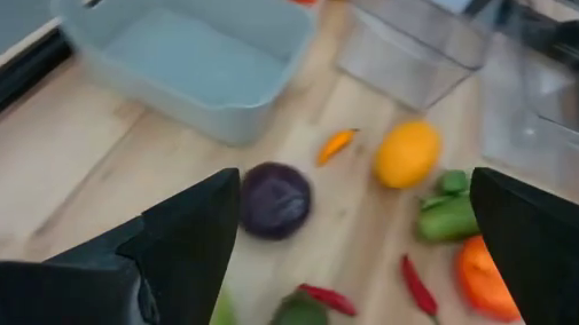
> To center the orange tomato seen at (483, 285) on the gripper's axis, what sideways and vertical motion is required? In cm, please.
right 12.2, down 17.5
> Is the orange round fruit seen at (406, 158) inside 50 cm of the manipulator's finger tips? Write 1 for yes and 0 for no.
1
> Report the depth value at the orange tomato seen at (483, 285). In cm, please. Digits only.
30.4
